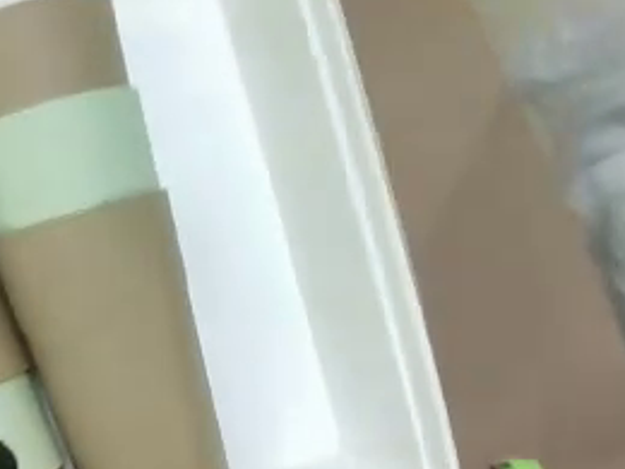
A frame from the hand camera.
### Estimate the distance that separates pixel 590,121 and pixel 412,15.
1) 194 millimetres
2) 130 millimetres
1

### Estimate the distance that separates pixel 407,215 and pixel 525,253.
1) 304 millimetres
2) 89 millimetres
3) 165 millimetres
2

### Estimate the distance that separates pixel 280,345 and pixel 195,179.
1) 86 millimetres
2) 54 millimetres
1

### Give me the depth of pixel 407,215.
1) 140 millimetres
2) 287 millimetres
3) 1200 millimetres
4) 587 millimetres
4

